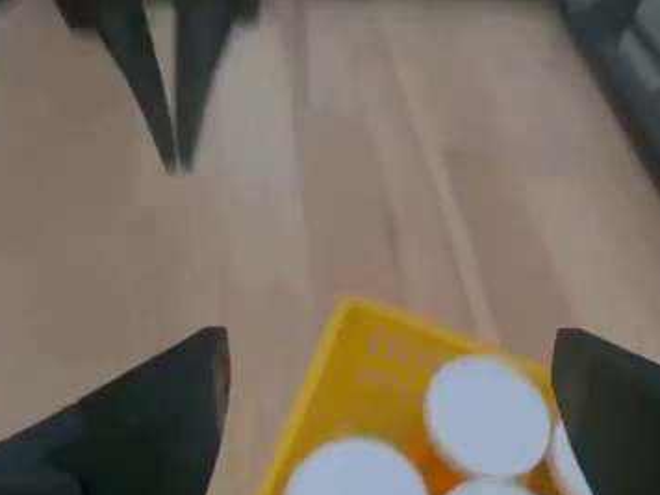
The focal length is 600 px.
Any idea how far the spot at (219, 477) is from the spot at (649, 177), in millimeters?
=> 343 mm.
Distance of the spot at (219, 477) from the lens, in millimeters?
=> 247 mm.
Do you think the spot at (275, 56) or the spot at (104, 353) is closer to the camera?
=> The spot at (104, 353).
Measure the spot at (86, 199) to the spot at (418, 390), straight line. Give it in millimeters.
=> 202 mm.
How far is the spot at (104, 353) located from the spot at (275, 56), in millimeters?
=> 247 mm.
Estimate the camera's range to the spot at (160, 249). Give it in millimeters.
=> 313 mm.
The spot at (418, 390) is how far from the camera, in millimeters?
=> 261 mm.
